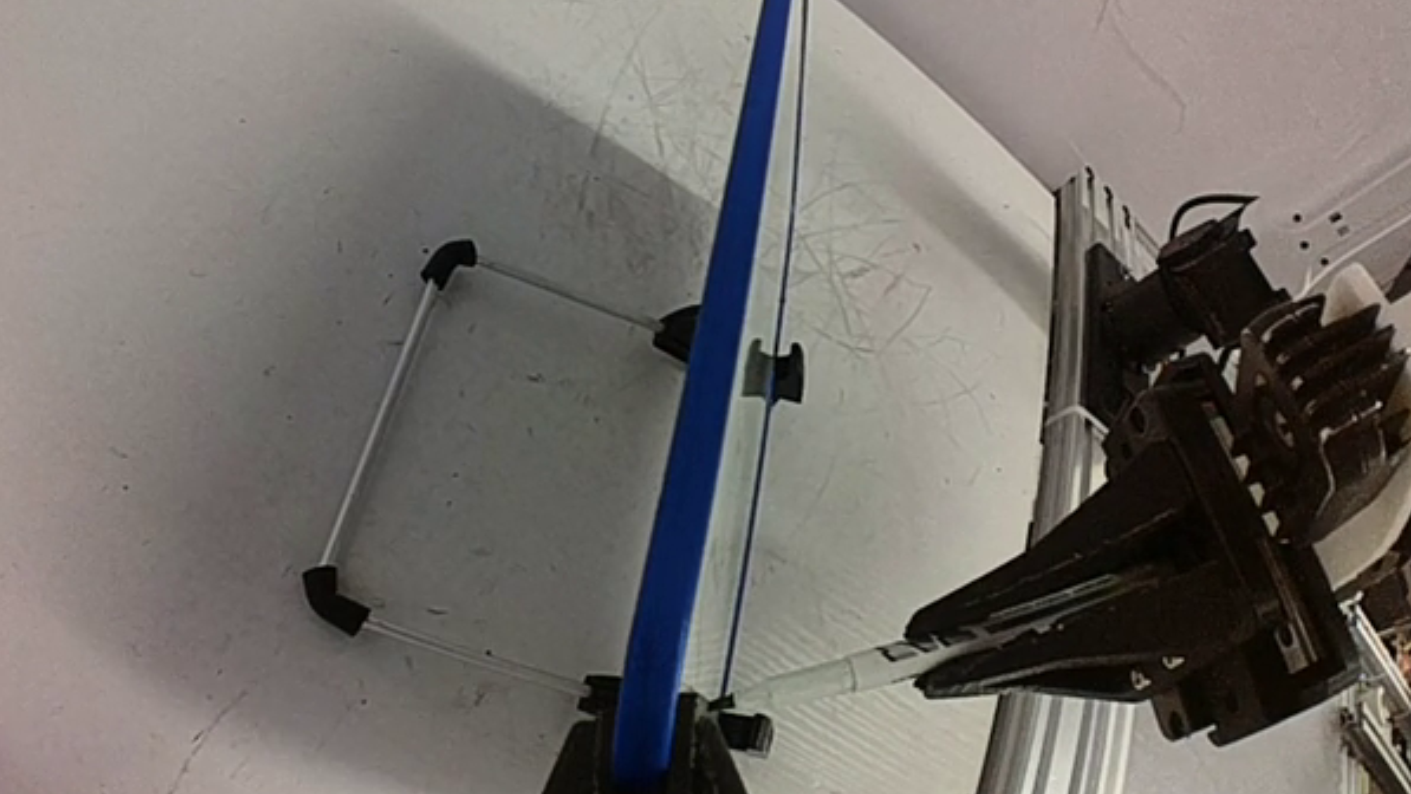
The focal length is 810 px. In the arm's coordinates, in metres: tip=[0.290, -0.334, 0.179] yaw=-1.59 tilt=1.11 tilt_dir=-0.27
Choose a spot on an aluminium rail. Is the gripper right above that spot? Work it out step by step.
Aluminium rail: pixel (1050, 733)
Where the gripper would land: (402, 777)
Error right in the picture ~ 0.312 m
Error up in the picture ~ 0.019 m
Picture right, in the arm's axes = (cos(yaw), sin(yaw)) = (cos(-1.59), sin(-1.59)) = (-0.019, -1.000)
Picture up, in the arm's axes = (-sin(yaw), cos(yaw)) = (1.000, -0.019)
Move = error right * picture right + error up * picture up = 0.312 * (-0.019, -1.000) + 0.019 * (1.000, -0.019) = (0.013, -0.312) m
Target = tip + move = (0.290, -0.334) + (0.013, -0.312) = (0.303, -0.646) m
Distance to move = sqrt(0.013**2 + (-0.312)**2) = 0.312 m
Lined up (within 0.02 m)? 0.312 >= 0.02, so no
